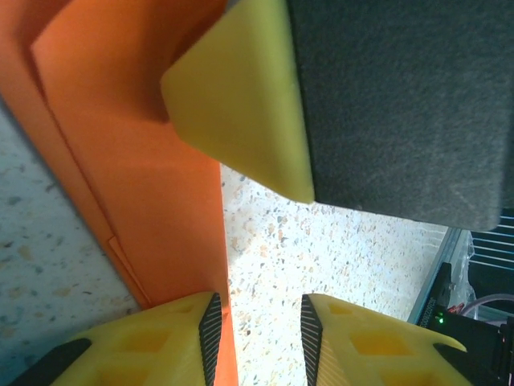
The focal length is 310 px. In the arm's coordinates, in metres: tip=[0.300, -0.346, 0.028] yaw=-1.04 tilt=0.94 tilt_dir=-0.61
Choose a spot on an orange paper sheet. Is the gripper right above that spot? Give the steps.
Orange paper sheet: at (84, 62)
Spot straight below the gripper: (221, 291)
Gap right in the image ~ -0.039 m
Gap up in the image ~ 0.064 m
Image right, in the arm's axes = (cos(yaw), sin(yaw)) = (cos(-1.04), sin(-1.04)) = (0.506, -0.862)
Image up, in the arm's axes = (-sin(yaw), cos(yaw)) = (0.862, 0.506)
Move = gap right * image right + gap up * image up = -0.039 * (0.506, -0.862) + 0.064 * (0.862, 0.506) = (0.035, 0.066) m
Goal = tip + move = (0.300, -0.346) + (0.035, 0.066) = (0.335, -0.280) m
Distance to move = sqrt(0.035**2 + 0.066**2) = 0.075 m
Lined up (within 0.02 m)? 0.075 >= 0.02, so no
